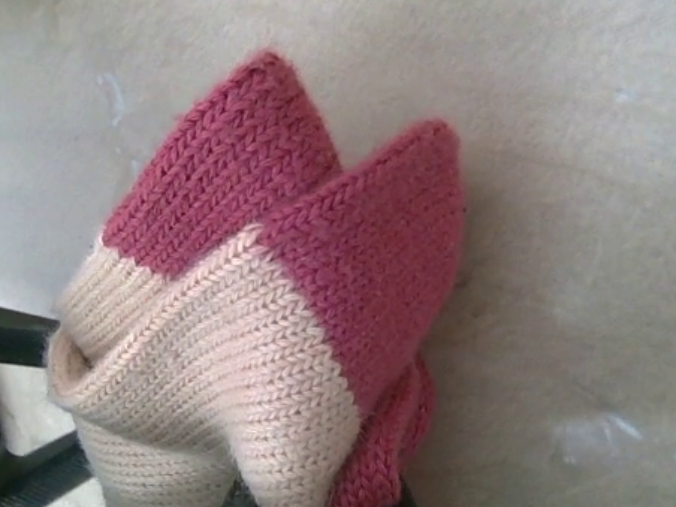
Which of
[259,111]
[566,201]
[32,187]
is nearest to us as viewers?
[259,111]

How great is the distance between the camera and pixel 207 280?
63 millimetres

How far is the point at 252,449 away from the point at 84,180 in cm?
12.1

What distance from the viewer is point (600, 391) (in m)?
0.083

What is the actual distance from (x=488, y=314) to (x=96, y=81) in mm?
117

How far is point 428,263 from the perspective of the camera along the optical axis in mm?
72

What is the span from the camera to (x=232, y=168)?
0.062 m

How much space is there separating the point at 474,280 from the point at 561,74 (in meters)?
0.032

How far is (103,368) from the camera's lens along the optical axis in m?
0.072

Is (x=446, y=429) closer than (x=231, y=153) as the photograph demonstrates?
No

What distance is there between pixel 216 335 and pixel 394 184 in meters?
0.026

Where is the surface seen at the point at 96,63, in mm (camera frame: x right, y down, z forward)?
(-62, -48, 150)

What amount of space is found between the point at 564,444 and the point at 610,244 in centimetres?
3.0

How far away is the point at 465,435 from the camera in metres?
0.097

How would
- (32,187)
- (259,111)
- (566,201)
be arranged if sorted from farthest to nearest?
(32,187) → (566,201) → (259,111)

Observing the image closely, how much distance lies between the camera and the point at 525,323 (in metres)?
0.089

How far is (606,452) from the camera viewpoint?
0.083 metres

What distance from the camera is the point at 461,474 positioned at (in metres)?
0.098

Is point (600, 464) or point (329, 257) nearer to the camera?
point (329, 257)

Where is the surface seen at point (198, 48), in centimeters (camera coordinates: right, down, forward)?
(-3.0, -4.3, 12.5)

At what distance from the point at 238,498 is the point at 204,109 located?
4.5cm

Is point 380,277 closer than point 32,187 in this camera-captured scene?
Yes

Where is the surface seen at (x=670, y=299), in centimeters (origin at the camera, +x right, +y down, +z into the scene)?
(4.2, 0.6, 7.6)
